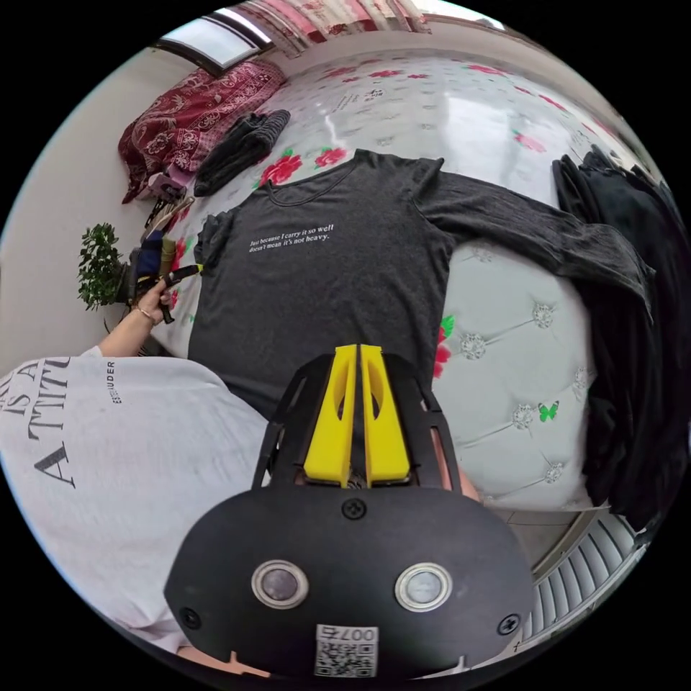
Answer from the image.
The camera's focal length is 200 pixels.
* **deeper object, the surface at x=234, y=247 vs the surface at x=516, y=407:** The surface at x=234, y=247
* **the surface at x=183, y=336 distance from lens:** 54 cm
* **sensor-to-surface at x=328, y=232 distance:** 36 cm
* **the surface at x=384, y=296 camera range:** 32 cm
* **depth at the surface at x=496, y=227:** 24 cm
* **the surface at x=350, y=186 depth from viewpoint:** 36 cm
